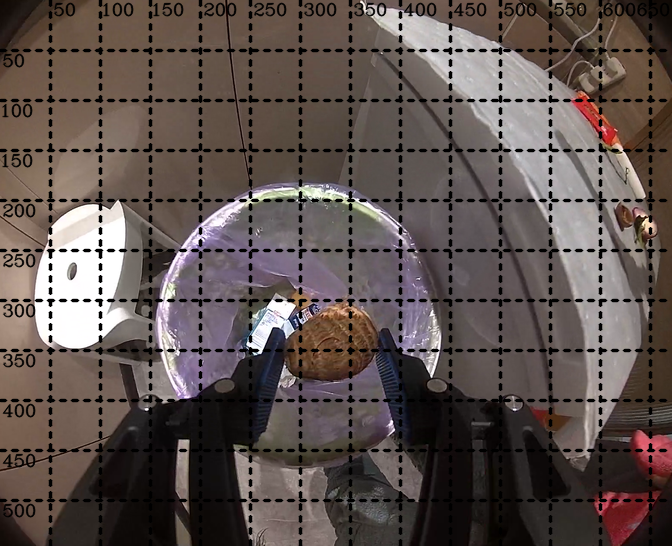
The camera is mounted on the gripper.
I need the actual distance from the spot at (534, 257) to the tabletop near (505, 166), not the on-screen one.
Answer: 0.052 meters
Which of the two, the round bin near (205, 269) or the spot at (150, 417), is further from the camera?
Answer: The round bin near (205, 269)
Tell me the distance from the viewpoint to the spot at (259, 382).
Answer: 0.080 meters
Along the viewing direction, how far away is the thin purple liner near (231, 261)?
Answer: 0.261 meters
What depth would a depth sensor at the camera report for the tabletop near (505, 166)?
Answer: 0.112 meters
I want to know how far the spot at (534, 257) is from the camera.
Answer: 0.115 meters
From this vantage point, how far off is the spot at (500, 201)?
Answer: 0.133 meters
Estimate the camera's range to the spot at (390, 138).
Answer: 0.260 meters
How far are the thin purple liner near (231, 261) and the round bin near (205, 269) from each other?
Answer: 0.031 meters
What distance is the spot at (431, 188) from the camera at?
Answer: 0.220 meters
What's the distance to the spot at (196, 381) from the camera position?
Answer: 0.202 meters
